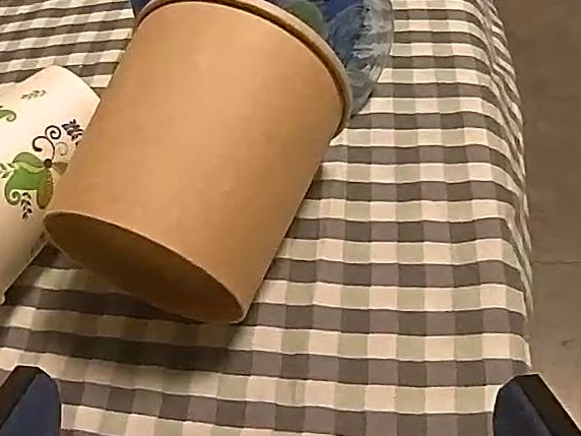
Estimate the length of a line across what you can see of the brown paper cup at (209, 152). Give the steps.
True size ≈ 7.3 cm
Opposite edges: (101, 98), (302, 199)
Apparent size = sqrt((302 - 101)^2 + (199 - 98)^2) = 225 px
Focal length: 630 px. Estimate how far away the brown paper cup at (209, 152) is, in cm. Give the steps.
Distance = focal length * true size / apparent size = 630 * 7.3 / 225 = 20.4 cm
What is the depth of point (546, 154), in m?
0.895
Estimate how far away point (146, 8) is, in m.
0.216
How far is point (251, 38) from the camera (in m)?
0.196
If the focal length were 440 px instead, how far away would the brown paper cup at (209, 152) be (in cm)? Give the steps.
Distance = focal length * true size / apparent size = 440 * 7.3 / 225 = 14.3 cm
